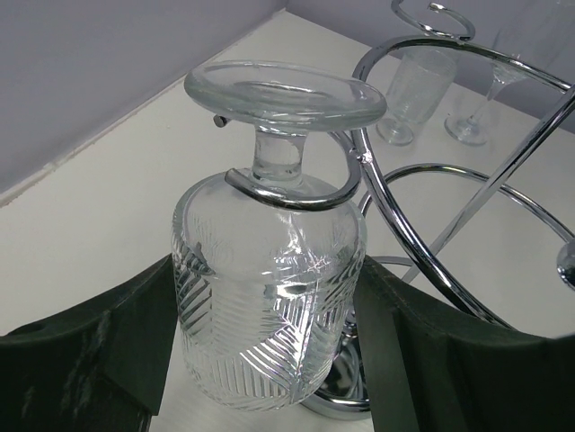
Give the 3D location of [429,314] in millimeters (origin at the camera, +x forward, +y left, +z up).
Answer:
(83, -33, -22)

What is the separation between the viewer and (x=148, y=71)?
0.444 m

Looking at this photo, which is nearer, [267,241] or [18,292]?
[267,241]

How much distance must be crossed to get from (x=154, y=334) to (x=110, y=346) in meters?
0.026

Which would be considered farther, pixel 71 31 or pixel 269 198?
pixel 71 31

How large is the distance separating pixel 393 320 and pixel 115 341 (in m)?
0.067

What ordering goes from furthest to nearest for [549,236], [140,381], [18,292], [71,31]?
[549,236] → [71,31] → [18,292] → [140,381]

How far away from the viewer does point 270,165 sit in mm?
103

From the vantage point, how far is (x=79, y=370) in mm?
68

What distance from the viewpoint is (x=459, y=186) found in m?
0.470

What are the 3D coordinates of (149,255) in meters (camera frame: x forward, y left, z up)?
(0.329, 0.132, -0.033)

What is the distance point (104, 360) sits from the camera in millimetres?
77

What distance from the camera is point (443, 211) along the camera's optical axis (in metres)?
0.435

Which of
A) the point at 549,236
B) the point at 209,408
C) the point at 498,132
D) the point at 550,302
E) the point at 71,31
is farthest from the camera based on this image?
the point at 498,132

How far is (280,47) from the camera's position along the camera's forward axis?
0.603 metres

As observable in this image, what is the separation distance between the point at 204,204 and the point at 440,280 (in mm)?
77

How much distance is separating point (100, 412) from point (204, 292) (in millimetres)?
45

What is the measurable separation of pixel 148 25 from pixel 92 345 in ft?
1.440

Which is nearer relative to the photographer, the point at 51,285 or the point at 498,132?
the point at 51,285

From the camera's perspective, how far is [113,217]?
1.135ft

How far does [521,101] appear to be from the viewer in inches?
24.93

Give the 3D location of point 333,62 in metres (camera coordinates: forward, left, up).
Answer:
(0.604, -0.076, 0.272)

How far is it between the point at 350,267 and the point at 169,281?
0.061 m
